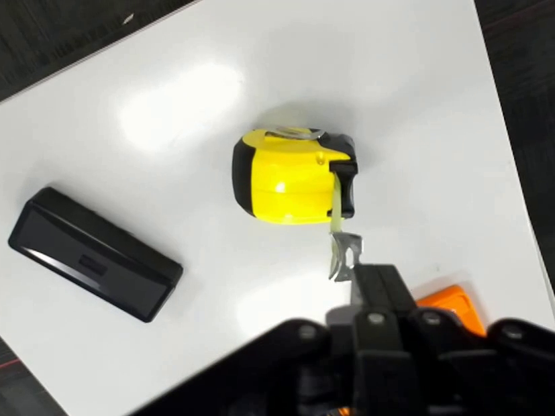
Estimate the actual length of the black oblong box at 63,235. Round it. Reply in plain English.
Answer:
Around 12 centimeters long.
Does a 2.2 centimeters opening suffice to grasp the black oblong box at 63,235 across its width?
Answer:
no
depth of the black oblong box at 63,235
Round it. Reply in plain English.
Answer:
Looks like 36 centimeters.
